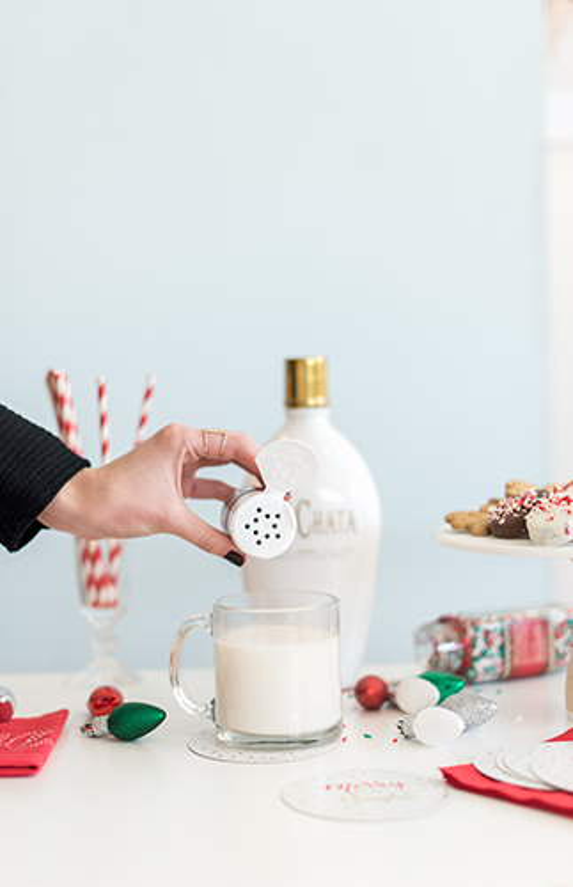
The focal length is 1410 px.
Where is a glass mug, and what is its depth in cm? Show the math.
Position in the image: (270, 669)
Opposite edges: (249, 593), (291, 749)
Apparent size = √((291 - 249)² + (749 - 593)²) = 162 px
True size ≈ 10.6 cm
Depth = focal length · true size / apparent size = 1410 · 10.6 / 162 = 92.3 cm
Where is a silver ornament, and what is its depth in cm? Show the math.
Position in the image: (462, 708)
Opposite edges: (396, 726), (497, 705)
Apparent size = √((497 - 396)² + (726 - 705)²) = 103 px
True size ≈ 7.0 cm
Depth = focal length · true size / apparent size = 1410 · 7.0 / 103 = 95.8 cm
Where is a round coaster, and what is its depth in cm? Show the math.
Position in the image: (366, 795)
Opposite edges: (281, 795), (447, 792)
Apparent size = √((447 - 281)² + (795 - 792)²) = 166 px
True size ≈ 10.0 cm
Depth = focal length · true size / apparent size = 1410 · 10.0 / 166 = 84.9 cm
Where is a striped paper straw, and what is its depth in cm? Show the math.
Position in the image: (112, 543)
Opposite edges: (103, 376), (109, 605)
Apparent size = √((109 - 103)² + (605 - 376)²) = 229 px
True size ≈ 18.7 cm
Depth = focal length · true size / apparent size = 1410 · 18.7 / 229 = 115.1 cm
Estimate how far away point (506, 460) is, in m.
1.37
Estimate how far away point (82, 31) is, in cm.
132.2
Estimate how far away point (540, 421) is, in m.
1.37
